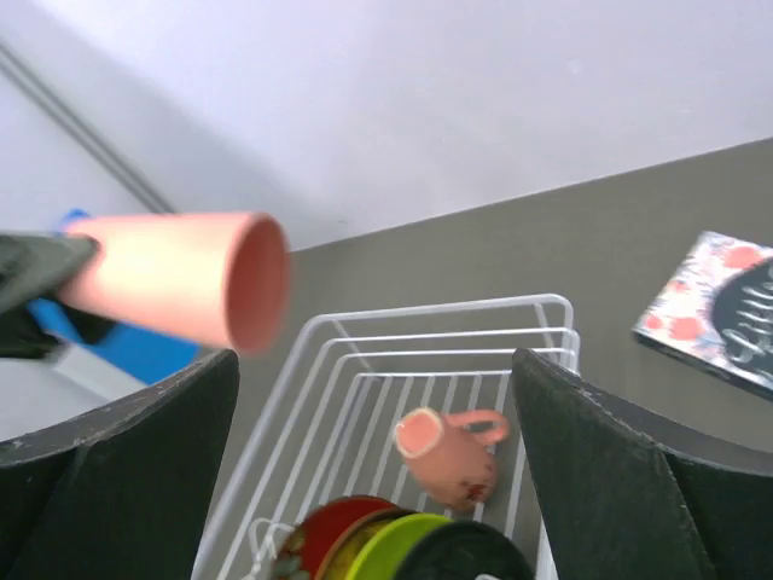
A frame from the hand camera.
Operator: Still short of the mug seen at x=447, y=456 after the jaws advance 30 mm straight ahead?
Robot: yes
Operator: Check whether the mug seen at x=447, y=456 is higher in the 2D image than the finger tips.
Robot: no
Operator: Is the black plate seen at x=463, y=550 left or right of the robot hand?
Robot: right
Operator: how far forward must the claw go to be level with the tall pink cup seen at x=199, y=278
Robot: approx. 8.4 cm
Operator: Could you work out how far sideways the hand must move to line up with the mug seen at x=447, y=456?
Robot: 5.4 cm right
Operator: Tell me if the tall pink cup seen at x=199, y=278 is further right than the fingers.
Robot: no
